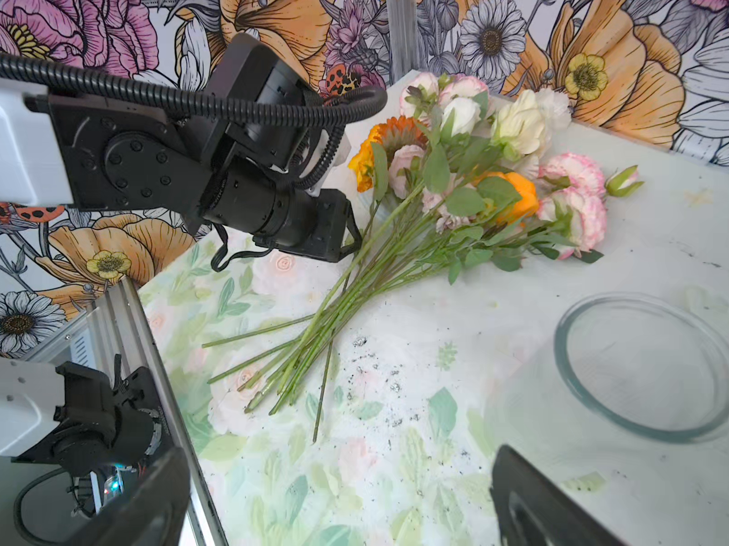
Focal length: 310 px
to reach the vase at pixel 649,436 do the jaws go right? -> Yes.
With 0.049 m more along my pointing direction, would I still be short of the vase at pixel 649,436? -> No.
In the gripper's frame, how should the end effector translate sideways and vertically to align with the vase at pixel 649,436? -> Right: 0.130 m / down: 0.020 m.
